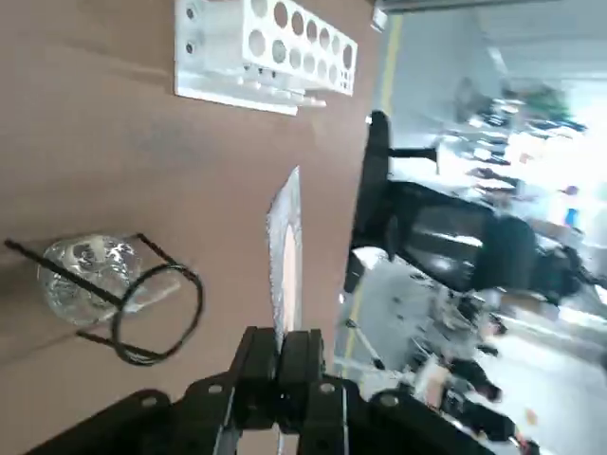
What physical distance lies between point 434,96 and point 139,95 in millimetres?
3862

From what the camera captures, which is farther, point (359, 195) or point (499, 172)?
point (499, 172)

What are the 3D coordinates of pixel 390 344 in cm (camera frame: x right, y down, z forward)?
(92.8, 125.4, 405.2)

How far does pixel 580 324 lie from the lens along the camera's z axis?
550.5cm

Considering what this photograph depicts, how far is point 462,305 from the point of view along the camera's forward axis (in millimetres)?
5072

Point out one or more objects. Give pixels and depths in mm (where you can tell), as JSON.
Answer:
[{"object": "net", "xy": [285, 256]}, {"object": "rack", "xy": [266, 47], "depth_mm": 346}]

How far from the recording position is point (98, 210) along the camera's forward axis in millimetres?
344

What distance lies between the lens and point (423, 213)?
1.81 m

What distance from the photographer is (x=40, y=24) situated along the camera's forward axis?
277 millimetres

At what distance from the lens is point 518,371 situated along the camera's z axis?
548.1 centimetres

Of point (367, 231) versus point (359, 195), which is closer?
point (359, 195)

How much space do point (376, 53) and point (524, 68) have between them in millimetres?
5530

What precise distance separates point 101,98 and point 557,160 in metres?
5.91

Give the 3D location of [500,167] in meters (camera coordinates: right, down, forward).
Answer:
(2.733, -0.906, 5.142)

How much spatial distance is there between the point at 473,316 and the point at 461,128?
279.5 centimetres

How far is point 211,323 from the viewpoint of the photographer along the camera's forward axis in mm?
514

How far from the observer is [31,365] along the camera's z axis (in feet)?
1.06

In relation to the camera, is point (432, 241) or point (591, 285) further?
point (591, 285)
